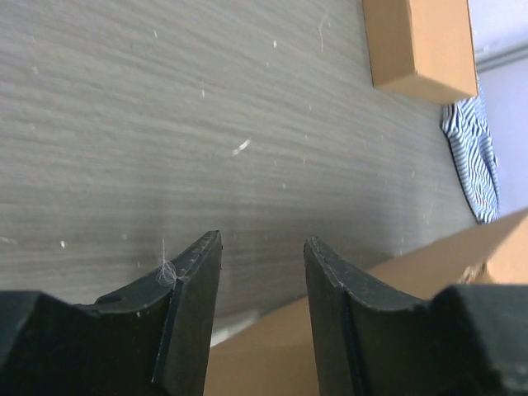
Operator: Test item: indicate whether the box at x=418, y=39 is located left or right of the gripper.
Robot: right
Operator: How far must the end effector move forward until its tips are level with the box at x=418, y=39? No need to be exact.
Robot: 35 centimeters
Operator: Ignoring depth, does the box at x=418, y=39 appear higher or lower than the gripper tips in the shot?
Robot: higher
